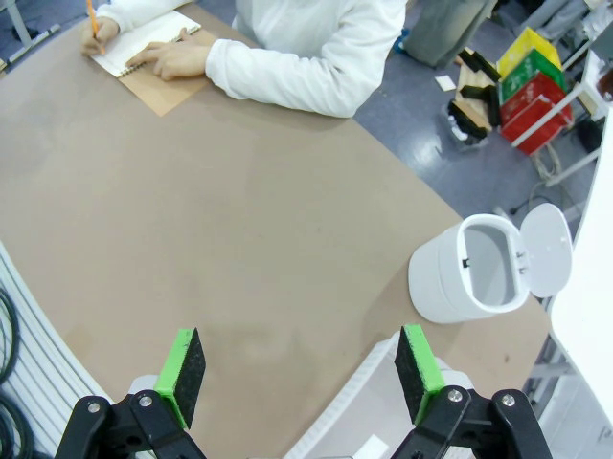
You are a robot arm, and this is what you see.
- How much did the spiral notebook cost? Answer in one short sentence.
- I can't tell the notebook's price from the photo.
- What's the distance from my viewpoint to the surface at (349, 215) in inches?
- ~21.2 inches.
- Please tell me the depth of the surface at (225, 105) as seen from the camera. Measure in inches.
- ~21.9 inches.
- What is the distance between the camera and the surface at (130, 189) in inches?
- ~18.9 inches.
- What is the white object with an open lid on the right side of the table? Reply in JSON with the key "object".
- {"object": "small bin"}
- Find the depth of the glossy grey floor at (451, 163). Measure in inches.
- ~68.9 inches.
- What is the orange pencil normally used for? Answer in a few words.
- Writing or drawing
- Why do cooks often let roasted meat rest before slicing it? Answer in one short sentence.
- Resting helps the meat keep more of its juices when it is cut.
